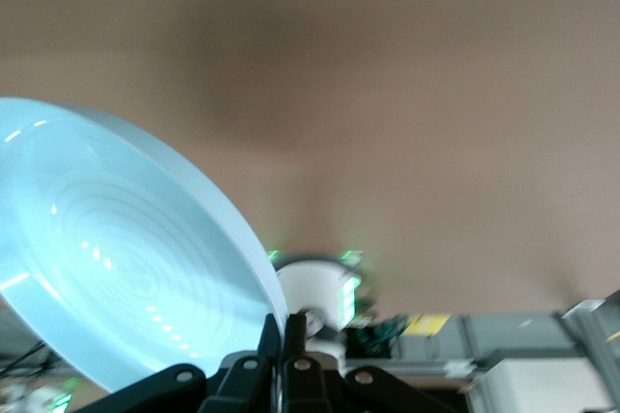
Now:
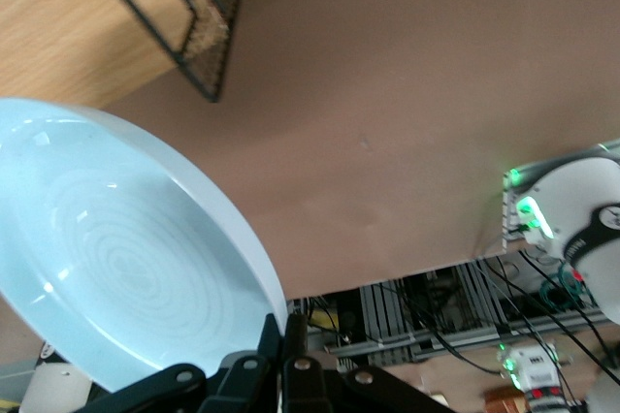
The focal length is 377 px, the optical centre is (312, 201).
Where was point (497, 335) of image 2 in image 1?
hidden
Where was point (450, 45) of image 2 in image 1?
[180, 153]
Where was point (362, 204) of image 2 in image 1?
hidden
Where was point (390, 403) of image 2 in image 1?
on the gripper
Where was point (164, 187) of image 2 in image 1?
moved
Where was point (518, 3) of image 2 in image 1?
[237, 140]
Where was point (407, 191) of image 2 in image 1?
hidden
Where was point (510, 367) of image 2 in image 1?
hidden
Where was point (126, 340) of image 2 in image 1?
moved
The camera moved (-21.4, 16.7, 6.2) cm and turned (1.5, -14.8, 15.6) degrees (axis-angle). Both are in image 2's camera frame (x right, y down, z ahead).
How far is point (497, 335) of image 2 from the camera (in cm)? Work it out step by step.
Match in image 1: hidden, so can't triangulate
Depth ≈ 125.6 cm
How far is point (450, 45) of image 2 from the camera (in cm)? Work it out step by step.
Match in image 1: (180, 153)
Lens distortion: small
Corrected for the turn = (180, 153) rotated by (-1.5, 14.8, -15.6) degrees = (275, 188)
Shift in x = 275 − 450 = -175 px
Pixels from centre = 275 − 312 = -37 px
Depth = (focal length × move right − pixels from centre × move ahead) ÷ shift = (377 × (-21.4) − (-37) × 6.2) ÷ (-175) = (-8067.8 − (-229.4)) ÷ (-175) = -7838.4 ÷ (-175) = 44.8 cm
